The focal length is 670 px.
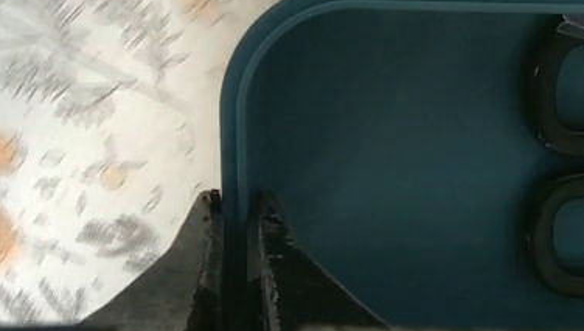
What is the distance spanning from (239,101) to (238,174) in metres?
0.014

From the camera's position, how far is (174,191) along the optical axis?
26.6cm

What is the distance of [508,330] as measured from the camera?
196 millimetres

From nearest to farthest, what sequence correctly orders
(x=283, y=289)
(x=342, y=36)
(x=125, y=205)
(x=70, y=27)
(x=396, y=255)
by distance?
(x=283, y=289)
(x=342, y=36)
(x=396, y=255)
(x=70, y=27)
(x=125, y=205)

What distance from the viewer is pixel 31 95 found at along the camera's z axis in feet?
0.834

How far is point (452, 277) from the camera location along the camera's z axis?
0.189m

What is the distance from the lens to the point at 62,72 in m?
0.251

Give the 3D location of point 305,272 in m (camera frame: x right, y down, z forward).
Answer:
(0.002, 0.015, 0.097)

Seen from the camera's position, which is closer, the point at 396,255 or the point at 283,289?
the point at 283,289

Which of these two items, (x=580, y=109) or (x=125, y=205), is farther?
(x=125, y=205)

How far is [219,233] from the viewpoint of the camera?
4.68 inches

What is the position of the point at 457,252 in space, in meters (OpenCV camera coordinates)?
(0.044, 0.023, 0.187)

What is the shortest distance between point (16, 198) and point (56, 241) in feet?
0.080

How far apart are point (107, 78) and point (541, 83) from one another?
0.515 feet

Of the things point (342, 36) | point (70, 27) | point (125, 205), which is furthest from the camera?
point (125, 205)

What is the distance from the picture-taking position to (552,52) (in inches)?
6.47

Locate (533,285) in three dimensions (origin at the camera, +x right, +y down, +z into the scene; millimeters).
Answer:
(66, 33, 192)

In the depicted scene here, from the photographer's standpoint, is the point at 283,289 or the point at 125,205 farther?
the point at 125,205

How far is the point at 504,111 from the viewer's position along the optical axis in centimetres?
17.5

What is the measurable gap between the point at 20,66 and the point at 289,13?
170 mm

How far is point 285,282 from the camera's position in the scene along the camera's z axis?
0.093m

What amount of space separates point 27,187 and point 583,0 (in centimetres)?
22.1

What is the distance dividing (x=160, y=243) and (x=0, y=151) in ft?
0.243
